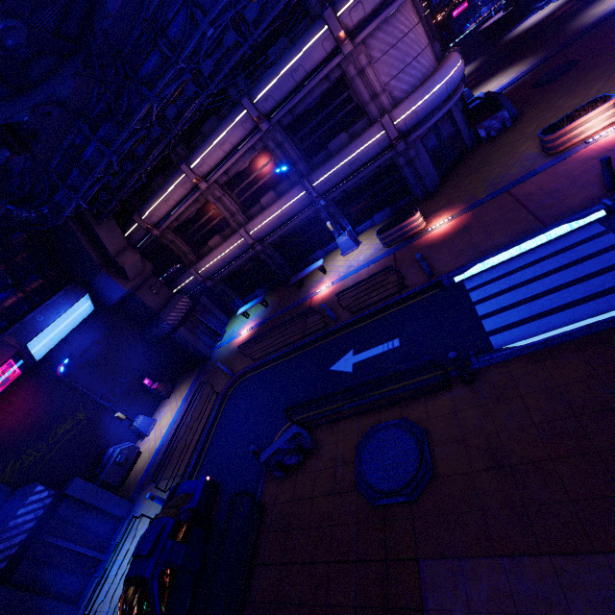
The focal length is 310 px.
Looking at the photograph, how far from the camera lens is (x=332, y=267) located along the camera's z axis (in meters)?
18.2

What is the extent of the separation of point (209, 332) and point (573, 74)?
83.5 feet

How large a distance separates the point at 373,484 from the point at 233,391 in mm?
9857

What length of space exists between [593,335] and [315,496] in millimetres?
7606

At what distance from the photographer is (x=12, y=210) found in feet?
39.8

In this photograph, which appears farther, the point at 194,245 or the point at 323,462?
the point at 194,245

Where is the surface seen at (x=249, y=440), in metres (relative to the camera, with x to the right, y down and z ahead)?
(-2.28, 5.21, 12.04)

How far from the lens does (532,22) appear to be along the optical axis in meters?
28.3

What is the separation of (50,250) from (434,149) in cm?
2195

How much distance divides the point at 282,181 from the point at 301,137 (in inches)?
98.0

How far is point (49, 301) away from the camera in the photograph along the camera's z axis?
55.6ft

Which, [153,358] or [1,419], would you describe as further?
[153,358]

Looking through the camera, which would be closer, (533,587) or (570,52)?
(533,587)

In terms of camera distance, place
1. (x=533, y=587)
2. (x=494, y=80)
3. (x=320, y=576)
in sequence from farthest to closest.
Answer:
1. (x=494, y=80)
2. (x=320, y=576)
3. (x=533, y=587)

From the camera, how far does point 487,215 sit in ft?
39.7

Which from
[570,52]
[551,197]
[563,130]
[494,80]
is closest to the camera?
[551,197]

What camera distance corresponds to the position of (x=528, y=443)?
6043mm

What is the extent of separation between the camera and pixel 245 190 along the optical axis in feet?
61.0

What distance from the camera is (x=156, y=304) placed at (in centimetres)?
2009

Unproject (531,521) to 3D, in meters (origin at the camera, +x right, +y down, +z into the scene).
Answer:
(3.83, 3.65, 5.25)

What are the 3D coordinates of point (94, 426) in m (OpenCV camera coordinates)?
(-11.86, 6.62, 17.14)

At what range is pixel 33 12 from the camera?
6.30 metres

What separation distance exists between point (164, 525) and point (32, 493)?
7.19m
